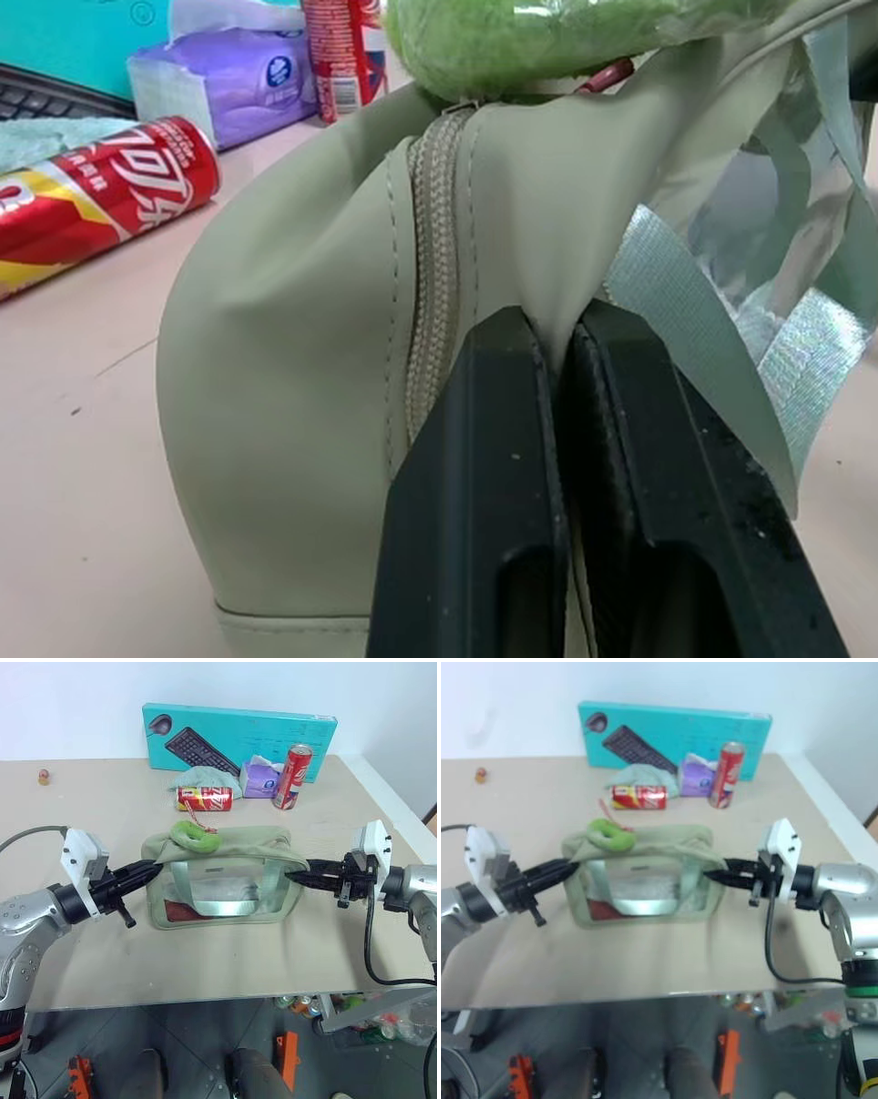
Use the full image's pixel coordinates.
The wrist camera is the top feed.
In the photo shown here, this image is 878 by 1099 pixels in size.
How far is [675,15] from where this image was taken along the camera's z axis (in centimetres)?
10.6

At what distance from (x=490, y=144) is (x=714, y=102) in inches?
1.92

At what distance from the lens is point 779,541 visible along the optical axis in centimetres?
6.0

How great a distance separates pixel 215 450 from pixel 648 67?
0.331 ft

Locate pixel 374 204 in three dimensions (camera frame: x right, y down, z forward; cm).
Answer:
(-1.0, -2.0, 11.6)

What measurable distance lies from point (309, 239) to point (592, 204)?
5.3 cm

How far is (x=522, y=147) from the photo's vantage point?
108 mm

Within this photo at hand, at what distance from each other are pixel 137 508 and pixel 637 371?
0.739 ft

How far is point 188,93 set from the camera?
0.473 metres

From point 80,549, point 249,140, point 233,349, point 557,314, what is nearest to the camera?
point 557,314

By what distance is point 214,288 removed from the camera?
125 mm

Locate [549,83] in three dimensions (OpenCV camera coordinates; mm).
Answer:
(19, -43, 120)

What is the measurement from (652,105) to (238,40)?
45.1 centimetres

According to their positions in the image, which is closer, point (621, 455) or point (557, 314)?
point (621, 455)

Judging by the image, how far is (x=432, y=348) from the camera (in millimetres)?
115

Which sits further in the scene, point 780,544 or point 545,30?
point 545,30

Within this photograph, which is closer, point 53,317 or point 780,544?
point 780,544

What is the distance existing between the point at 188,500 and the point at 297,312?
0.044 meters

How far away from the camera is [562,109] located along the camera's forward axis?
0.113 metres

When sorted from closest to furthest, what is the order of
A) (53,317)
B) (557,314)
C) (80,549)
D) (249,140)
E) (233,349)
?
(557,314) < (233,349) < (80,549) < (53,317) < (249,140)

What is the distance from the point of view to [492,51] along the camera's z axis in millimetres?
111

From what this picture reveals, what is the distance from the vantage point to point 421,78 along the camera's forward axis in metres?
0.122

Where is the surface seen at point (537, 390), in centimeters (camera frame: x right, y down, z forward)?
(1.0, 0.6, 7.3)
